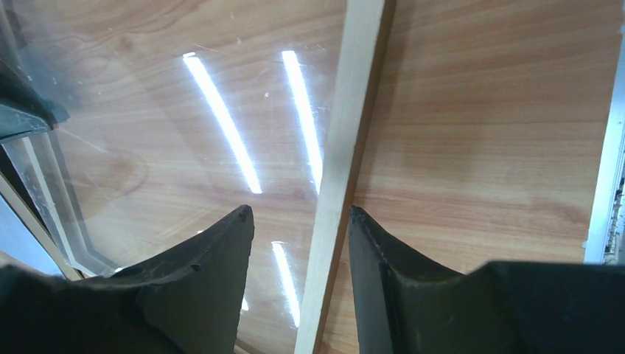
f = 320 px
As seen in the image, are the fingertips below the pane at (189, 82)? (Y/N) Y.
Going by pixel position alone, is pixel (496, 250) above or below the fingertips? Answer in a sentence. Pixel (496, 250) appears below the fingertips in the picture.
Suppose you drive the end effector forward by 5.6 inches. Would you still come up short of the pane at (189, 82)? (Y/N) N
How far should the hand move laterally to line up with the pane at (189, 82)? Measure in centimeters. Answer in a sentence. In the left-right direction, the pane at (189, 82) is displaced from the claw by 7.3 centimeters left.
